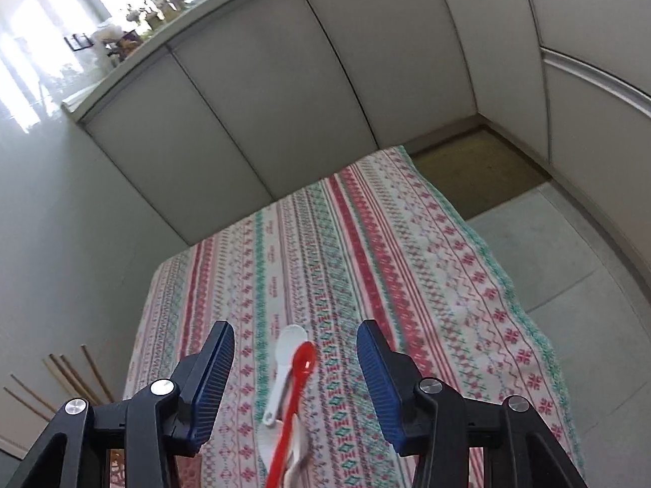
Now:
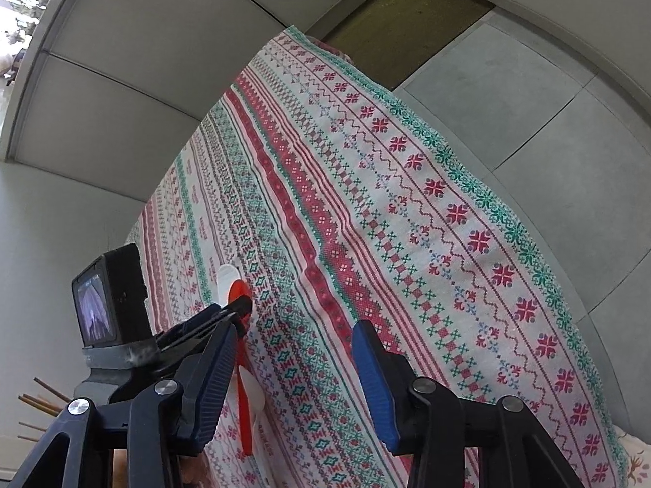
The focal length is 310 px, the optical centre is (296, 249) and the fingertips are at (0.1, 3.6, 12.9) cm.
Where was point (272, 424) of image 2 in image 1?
[304, 473]
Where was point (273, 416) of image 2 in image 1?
[308, 467]
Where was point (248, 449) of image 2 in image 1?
out of view
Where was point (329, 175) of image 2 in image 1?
[418, 284]
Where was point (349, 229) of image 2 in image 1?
[430, 329]
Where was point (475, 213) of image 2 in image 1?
[523, 338]
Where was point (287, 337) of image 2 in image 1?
[348, 401]
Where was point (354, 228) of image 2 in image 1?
[434, 329]
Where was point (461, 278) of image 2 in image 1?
[507, 379]
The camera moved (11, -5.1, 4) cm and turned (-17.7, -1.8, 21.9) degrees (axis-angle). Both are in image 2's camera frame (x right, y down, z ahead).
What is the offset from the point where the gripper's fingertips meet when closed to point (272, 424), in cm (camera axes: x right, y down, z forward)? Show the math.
In image 1: (304, 473)
Lens distortion: too large to triangulate
Estimated depth ≈ 27.0 cm
Right of the camera ≈ -2.3 cm
Down from the camera ≈ 17.2 cm
From the fingertips = (right, down, depth) - fingertips = (-2.3, 17.2, 27.0) - (0.1, 3.6, 12.9) = (-2.4, 13.6, 14.1) cm
If I closed now, would that point be between the fingertips? no
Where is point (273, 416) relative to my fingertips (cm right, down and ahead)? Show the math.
In image 1: (308, 467)
Lens distortion: too large to triangulate
Estimated depth ≈ 27.3 cm
Right of the camera ≈ -2.2 cm
Down from the camera ≈ 16.5 cm
From the fingertips = (right, down, depth) - fingertips = (-2.2, 16.5, 27.3) - (0.1, 3.6, 12.9) = (-2.3, 12.9, 14.4) cm
If I closed now, would that point be between the fingertips? no
